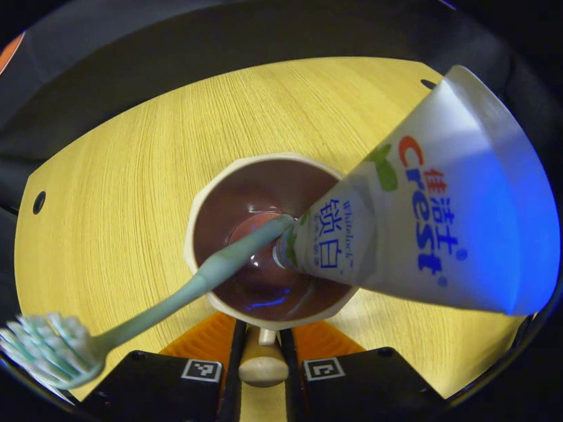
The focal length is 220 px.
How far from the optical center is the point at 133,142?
240 mm

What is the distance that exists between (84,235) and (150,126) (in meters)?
0.21

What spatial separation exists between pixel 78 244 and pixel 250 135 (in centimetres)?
30.7

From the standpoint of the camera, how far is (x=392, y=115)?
241 millimetres

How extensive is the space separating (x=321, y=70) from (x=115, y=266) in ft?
1.37

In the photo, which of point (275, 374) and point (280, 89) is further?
point (280, 89)

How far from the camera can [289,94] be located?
246 millimetres

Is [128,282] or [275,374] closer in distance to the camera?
[275,374]

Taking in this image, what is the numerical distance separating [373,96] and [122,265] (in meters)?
0.42

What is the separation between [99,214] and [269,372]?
29.6 cm

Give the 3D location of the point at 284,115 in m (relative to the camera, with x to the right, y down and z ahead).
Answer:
(0.005, -0.132, 0.241)

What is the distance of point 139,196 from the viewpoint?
227 millimetres

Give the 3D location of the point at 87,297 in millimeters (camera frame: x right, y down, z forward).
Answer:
(-278, 143, 195)

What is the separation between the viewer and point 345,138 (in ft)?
0.77

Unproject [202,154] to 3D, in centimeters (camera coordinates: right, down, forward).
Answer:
(-9.1, -7.6, 23.5)

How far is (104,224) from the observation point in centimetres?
21.8

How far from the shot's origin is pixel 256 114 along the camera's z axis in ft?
0.79

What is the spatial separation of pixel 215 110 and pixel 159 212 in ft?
0.53

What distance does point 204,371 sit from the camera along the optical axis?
0.205ft

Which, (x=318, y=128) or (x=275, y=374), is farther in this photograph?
(x=318, y=128)

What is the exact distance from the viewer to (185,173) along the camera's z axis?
232mm
